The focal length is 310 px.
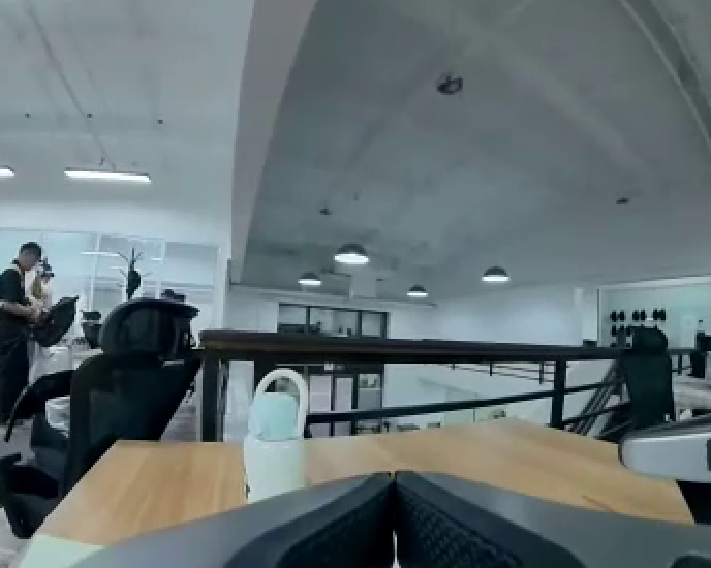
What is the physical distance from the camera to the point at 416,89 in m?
2.708

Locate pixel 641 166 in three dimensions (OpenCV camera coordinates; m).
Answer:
(3.520, -1.613, 2.977)

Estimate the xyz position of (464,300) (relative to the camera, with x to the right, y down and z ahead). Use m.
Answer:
(2.211, 0.311, 6.153)

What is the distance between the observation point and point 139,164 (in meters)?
4.063

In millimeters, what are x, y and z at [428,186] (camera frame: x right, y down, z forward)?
(972, -1330, 4129)

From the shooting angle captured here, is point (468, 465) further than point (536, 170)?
No

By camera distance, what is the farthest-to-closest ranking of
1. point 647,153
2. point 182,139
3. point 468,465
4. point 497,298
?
point 497,298
point 182,139
point 647,153
point 468,465

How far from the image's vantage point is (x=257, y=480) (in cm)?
34.1

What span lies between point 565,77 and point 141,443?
3642 mm

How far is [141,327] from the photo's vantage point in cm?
72.0

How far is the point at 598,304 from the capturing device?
5.050 metres

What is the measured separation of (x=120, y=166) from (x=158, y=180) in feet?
1.951

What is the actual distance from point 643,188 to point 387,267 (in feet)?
15.125

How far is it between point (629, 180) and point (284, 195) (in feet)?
15.496

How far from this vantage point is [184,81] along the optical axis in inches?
112.92

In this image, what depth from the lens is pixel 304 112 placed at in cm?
302.2

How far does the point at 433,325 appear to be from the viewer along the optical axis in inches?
242.11

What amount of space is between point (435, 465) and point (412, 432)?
8.88 inches

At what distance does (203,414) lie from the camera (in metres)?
0.752

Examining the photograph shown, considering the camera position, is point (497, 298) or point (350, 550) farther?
point (497, 298)

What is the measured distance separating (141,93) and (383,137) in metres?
2.706

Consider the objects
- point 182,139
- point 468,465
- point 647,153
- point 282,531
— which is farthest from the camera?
point 182,139

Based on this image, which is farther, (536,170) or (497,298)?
(497,298)
